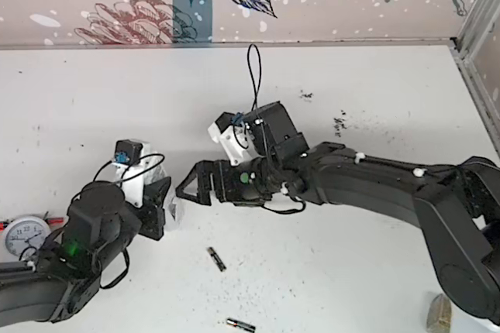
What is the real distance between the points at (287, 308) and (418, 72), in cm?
61.0
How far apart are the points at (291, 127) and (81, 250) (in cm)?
33.1
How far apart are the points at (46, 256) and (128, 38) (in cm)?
68.9
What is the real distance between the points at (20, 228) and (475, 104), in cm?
91.3
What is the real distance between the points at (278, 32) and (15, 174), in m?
0.643
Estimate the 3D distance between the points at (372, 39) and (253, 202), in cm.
59.9
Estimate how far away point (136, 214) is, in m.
0.791
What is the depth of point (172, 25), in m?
1.268
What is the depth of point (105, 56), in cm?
128.1
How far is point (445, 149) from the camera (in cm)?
107.0
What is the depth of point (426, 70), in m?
1.205
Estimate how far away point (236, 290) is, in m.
0.895
